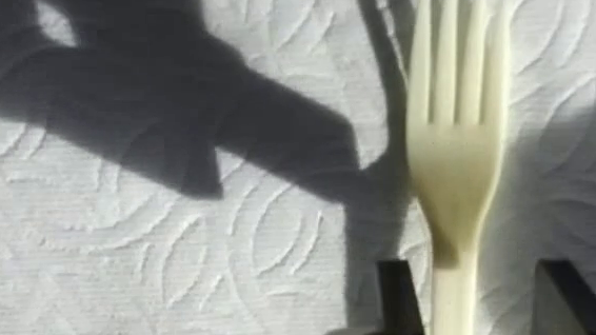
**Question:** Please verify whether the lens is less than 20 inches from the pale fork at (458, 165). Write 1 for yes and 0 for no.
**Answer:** 1

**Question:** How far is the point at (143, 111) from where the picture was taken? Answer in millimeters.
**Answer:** 196

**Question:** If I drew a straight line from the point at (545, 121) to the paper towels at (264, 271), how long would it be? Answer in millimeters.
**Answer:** 81

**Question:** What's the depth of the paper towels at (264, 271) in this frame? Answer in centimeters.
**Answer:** 20.3

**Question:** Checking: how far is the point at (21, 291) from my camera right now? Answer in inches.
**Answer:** 8.2

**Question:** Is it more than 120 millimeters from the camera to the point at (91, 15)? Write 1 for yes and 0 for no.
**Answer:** 1

